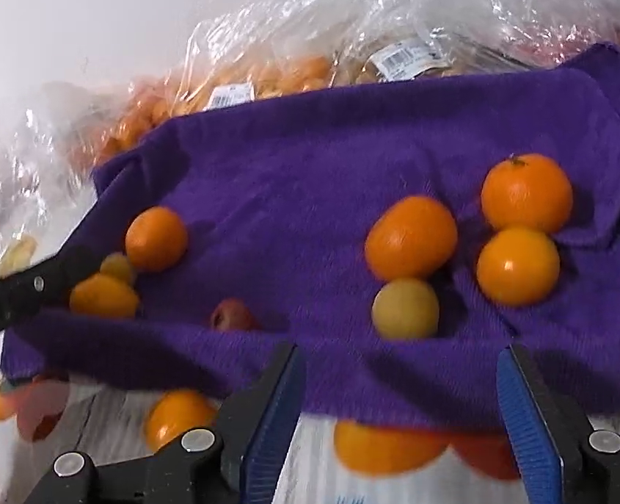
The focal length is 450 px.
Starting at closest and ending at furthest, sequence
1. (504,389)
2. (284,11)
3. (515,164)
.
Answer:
(504,389)
(515,164)
(284,11)

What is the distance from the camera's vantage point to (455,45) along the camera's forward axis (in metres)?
0.288

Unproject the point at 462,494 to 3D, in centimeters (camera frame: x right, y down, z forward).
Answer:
(4.8, 8.3, 13.2)

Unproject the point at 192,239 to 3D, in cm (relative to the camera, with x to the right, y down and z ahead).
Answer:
(-7.5, -0.7, 28.2)

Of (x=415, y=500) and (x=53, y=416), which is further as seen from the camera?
(x=53, y=416)

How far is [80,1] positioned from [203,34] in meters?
0.209

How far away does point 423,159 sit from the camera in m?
0.260

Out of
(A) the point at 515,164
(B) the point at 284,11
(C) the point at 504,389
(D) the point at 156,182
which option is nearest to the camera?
(C) the point at 504,389

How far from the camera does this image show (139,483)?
0.075m

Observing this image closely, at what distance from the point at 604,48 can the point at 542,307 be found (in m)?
0.190

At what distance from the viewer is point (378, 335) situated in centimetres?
18.6

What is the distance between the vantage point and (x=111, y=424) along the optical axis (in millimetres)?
204

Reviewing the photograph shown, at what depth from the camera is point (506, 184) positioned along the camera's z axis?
0.592 ft

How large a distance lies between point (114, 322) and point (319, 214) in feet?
0.420

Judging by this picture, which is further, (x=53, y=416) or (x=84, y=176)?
(x=84, y=176)

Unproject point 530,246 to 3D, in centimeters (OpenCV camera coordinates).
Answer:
(8.3, -0.2, 15.8)

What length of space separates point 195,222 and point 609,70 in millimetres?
289

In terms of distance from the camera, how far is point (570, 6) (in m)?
0.245

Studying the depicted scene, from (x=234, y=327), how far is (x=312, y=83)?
0.773 ft

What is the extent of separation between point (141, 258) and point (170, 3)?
332 millimetres

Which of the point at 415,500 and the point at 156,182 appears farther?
the point at 156,182

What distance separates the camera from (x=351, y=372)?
0.151m

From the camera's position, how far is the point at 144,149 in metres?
0.332
